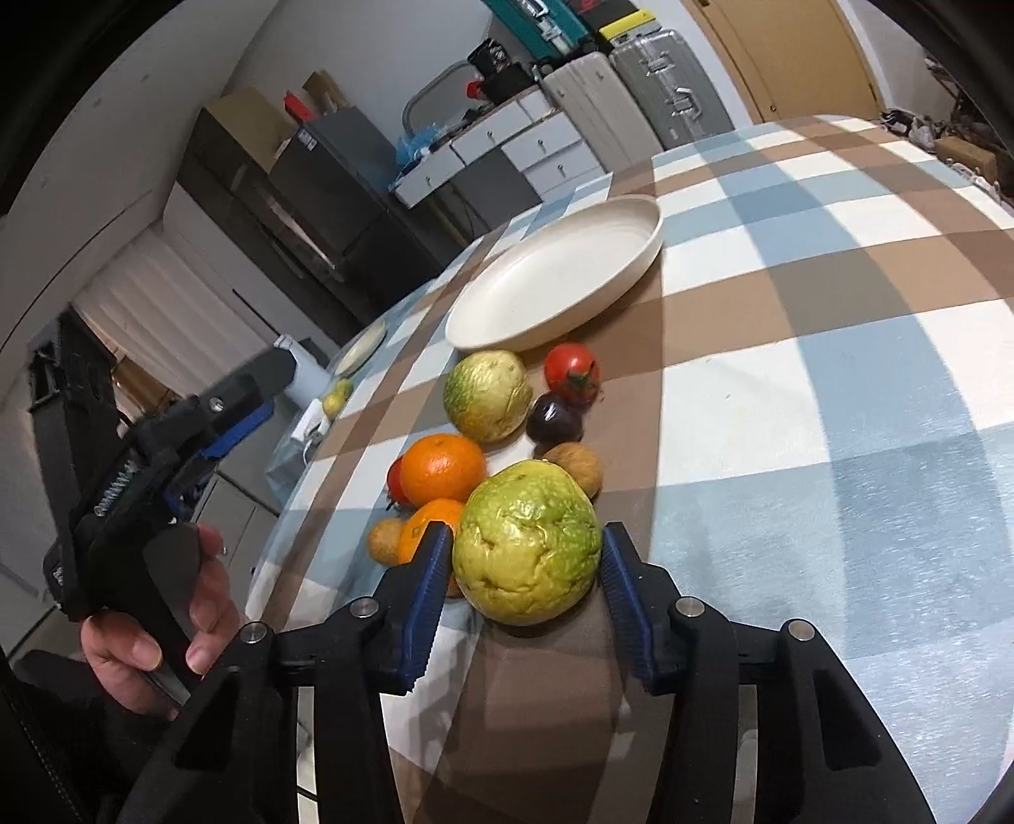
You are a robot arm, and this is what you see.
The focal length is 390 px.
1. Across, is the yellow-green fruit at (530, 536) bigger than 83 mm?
No
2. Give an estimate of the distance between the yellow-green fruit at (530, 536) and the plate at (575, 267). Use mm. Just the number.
258
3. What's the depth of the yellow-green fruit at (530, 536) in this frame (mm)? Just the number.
105
